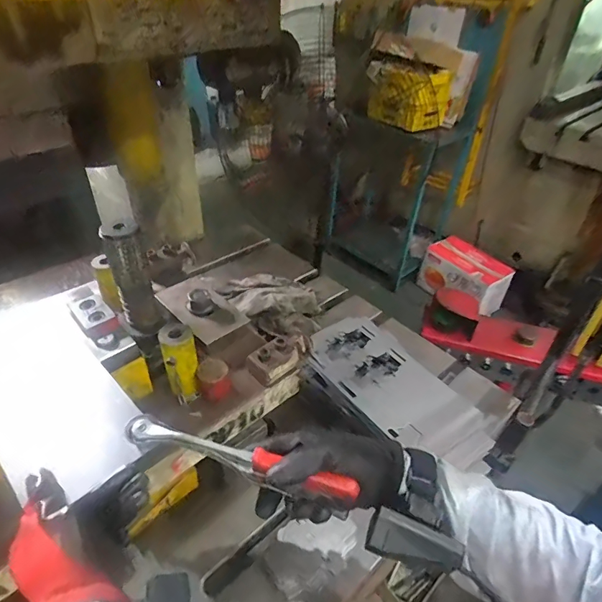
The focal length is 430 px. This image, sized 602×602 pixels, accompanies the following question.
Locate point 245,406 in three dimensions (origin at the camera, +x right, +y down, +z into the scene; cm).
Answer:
(-7.4, 14.0, 56.6)

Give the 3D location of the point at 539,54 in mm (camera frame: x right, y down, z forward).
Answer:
(1033, -1064, 1842)

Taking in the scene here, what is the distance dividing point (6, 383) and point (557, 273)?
246.3cm

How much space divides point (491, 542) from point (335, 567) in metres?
0.252

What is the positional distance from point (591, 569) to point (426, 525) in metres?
0.121

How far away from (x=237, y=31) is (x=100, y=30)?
0.115m

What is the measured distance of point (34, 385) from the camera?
46.3 cm

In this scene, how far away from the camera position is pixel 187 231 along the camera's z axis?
1075mm

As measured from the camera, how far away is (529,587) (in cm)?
32.8

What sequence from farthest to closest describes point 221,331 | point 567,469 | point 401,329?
point 567,469, point 401,329, point 221,331

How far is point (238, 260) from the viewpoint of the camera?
1.084 meters

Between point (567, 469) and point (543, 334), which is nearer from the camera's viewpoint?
point (543, 334)

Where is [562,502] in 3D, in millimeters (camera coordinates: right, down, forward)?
(1017, 782, 1654)

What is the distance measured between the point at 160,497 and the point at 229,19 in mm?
519

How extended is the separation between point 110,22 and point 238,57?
0.338 feet

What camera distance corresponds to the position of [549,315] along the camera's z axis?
2.490 meters

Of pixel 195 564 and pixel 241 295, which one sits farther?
pixel 241 295

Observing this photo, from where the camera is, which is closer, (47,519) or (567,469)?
(47,519)

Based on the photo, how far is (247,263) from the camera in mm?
1094

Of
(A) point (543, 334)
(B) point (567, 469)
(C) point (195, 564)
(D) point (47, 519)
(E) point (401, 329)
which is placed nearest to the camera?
(D) point (47, 519)

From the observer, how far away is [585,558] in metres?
0.321

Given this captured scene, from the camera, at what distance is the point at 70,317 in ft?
1.763

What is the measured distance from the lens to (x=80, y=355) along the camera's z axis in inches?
19.59
